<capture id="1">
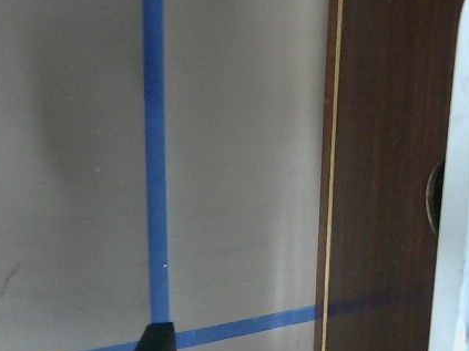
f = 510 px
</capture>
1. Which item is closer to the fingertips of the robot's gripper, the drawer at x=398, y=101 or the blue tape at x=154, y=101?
the drawer
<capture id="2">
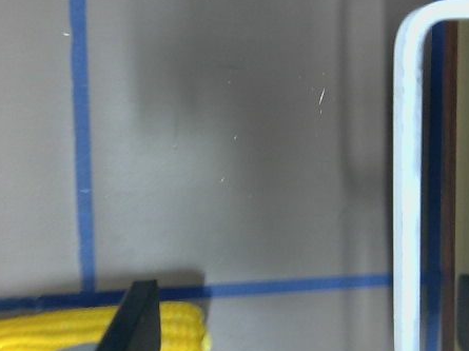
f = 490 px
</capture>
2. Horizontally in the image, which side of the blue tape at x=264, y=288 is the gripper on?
right
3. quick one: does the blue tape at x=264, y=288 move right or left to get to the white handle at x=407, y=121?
right
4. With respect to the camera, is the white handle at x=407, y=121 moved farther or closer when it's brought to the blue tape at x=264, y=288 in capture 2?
farther
